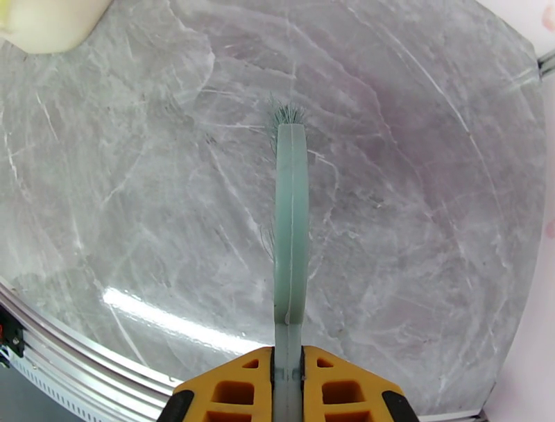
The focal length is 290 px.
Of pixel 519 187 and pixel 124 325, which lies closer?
pixel 124 325

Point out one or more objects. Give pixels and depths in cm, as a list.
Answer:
- brush handle (290, 229): 7.6 cm

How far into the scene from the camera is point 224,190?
295mm

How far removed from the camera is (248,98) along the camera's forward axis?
11.78 inches

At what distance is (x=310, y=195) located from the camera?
0.984ft

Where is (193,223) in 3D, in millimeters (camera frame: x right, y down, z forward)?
(-95, 13, 292)

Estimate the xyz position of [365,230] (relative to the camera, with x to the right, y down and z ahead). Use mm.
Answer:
(84, 19, 302)

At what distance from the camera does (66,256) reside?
28.1cm

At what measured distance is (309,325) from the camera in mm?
296

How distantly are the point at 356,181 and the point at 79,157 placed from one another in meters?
0.331

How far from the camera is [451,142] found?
0.312 metres

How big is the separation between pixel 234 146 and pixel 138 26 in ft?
0.771

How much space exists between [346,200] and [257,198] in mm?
92

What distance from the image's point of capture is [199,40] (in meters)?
0.298

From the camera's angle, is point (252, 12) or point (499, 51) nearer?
point (252, 12)

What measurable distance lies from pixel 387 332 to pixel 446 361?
11.6 centimetres

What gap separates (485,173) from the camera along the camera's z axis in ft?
1.033

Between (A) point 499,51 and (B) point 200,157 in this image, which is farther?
(A) point 499,51
